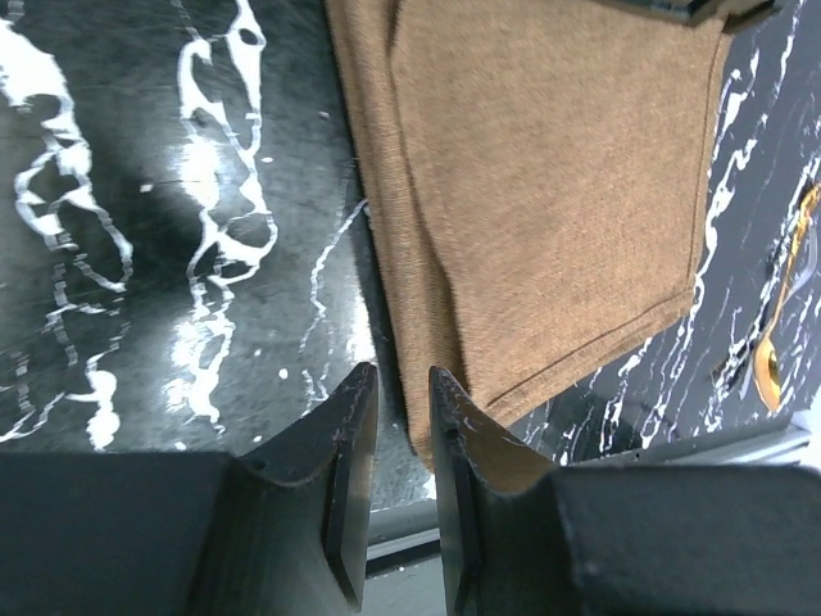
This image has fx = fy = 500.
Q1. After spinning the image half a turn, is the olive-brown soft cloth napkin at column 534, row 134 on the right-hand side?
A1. no

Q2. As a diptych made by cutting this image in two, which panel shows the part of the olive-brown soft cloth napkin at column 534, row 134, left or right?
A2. right

